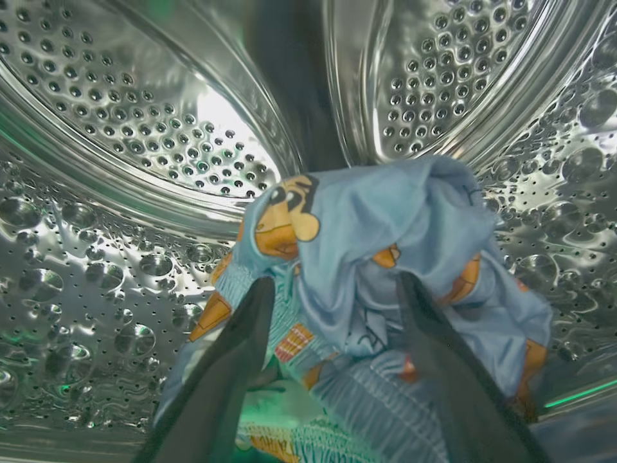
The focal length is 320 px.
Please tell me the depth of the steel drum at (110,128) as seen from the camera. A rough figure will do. About 28 cm.
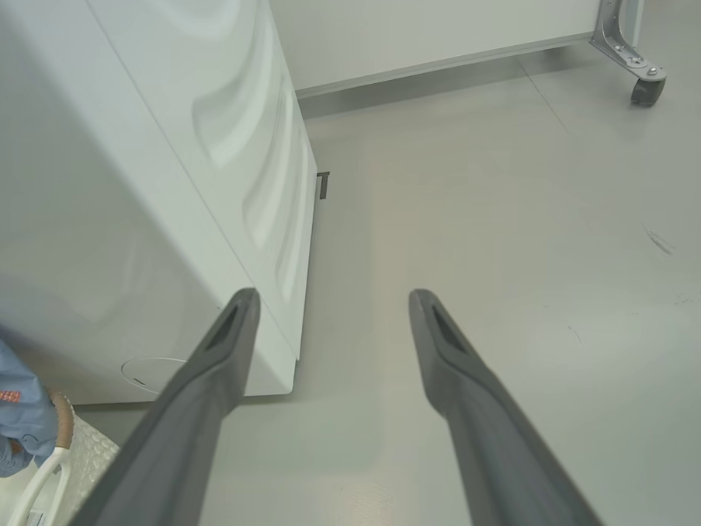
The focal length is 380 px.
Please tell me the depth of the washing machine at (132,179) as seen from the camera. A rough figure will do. About 20 cm.
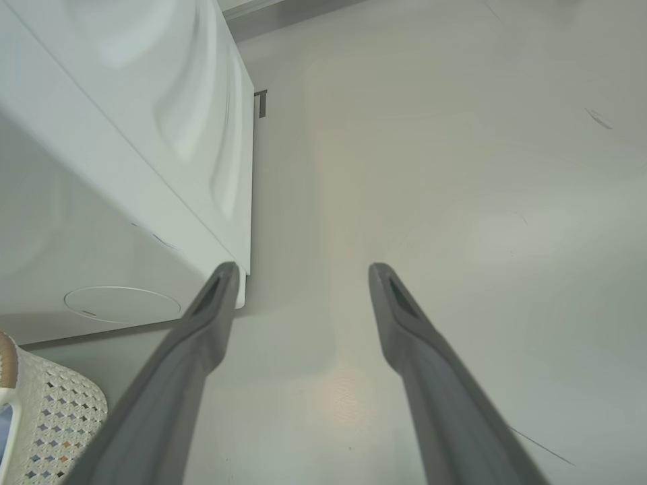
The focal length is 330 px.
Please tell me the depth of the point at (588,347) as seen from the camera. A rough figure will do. About 29 cm.
